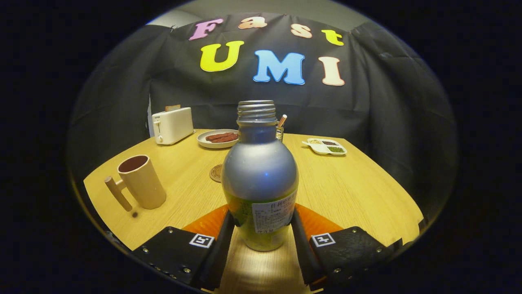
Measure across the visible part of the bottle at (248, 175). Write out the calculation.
Real span ~ 5.5 cm
Edge pixels: (221, 175), (297, 175)
Span in the image = 297 - 221 = 76 px
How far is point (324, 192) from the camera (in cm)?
26.0
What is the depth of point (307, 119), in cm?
78.0
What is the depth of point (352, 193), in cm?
24.3
